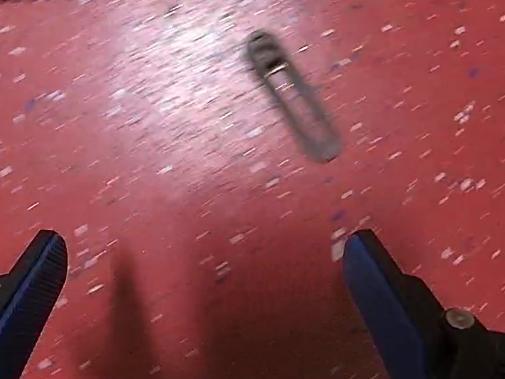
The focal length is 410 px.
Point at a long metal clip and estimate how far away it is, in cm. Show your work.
Location: (294, 97)
Edges: (250, 33), (334, 158)
Apparent size = sqrt((334 - 250)**2 + (158 - 33)**2) = 151 px
True size ~ 6.2 cm
Distance from the camera = focal length * true size / apparent size = 410 * 6.2 / 151 = 16.8 cm
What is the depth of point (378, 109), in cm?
15.8
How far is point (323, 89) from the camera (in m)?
0.16
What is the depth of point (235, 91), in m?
0.17
